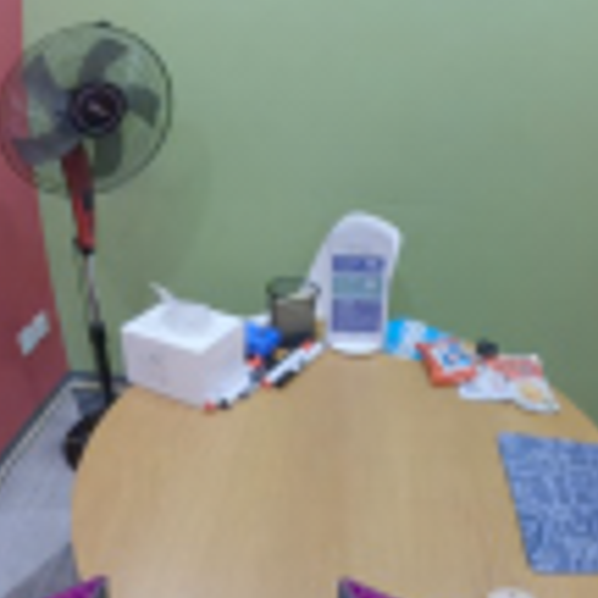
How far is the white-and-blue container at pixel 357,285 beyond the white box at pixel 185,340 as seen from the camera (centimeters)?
15
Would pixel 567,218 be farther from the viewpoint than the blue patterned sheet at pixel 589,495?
Yes.
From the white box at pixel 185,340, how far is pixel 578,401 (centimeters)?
177
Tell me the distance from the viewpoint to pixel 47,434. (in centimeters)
162
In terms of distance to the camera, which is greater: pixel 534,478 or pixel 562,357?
pixel 562,357
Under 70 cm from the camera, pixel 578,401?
No.
